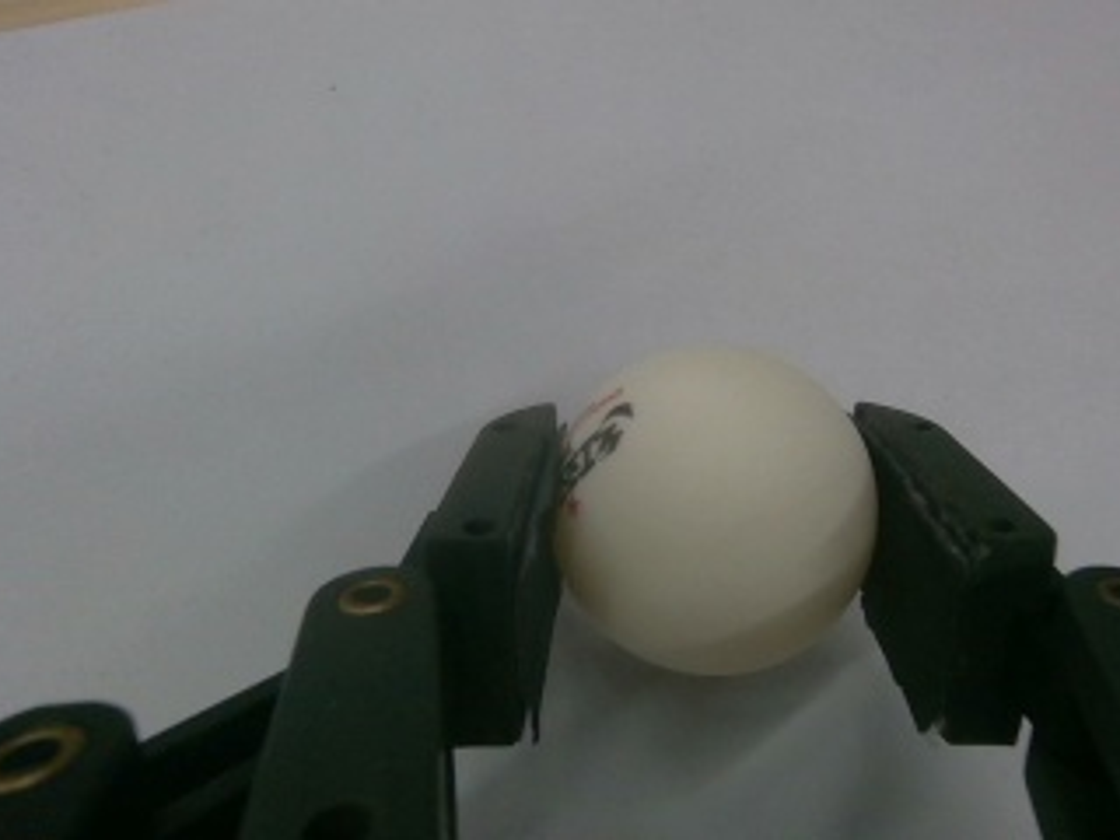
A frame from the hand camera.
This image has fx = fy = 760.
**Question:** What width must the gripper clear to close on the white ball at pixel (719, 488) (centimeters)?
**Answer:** Roughly 3.3 cm.

